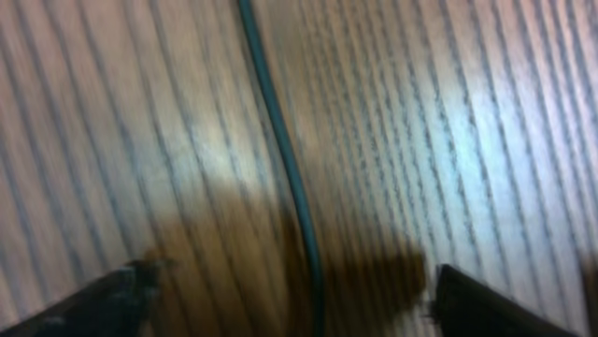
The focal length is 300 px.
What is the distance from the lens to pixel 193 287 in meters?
0.10

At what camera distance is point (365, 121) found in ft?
0.31

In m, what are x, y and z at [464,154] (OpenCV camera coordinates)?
(0.055, -0.004, 0.098)

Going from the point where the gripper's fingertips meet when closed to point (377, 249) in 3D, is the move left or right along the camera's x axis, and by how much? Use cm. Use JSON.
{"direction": "right", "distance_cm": 2.7}

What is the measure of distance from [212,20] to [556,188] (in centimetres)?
12.3

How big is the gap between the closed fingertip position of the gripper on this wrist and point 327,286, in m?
0.01

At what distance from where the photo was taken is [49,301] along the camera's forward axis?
0.325 ft

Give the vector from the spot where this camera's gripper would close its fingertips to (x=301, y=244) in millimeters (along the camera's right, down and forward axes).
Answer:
(2, -10, 4)

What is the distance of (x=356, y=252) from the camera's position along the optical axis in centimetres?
10.0

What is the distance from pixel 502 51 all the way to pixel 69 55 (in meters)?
0.13

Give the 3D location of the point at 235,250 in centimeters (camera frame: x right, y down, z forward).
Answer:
(-2.0, 2.7, 9.8)

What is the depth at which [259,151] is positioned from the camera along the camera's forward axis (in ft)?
0.31

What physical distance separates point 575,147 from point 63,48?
0.17 m

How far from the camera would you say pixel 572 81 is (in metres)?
0.10

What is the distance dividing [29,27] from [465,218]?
0.487ft

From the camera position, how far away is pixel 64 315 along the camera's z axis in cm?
6.1

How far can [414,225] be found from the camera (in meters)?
0.10

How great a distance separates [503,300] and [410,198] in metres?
0.04

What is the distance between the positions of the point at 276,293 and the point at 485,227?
73 millimetres

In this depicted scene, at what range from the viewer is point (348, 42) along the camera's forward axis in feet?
0.31

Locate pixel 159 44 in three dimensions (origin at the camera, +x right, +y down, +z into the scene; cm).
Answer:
(-4.2, -3.7, 9.2)
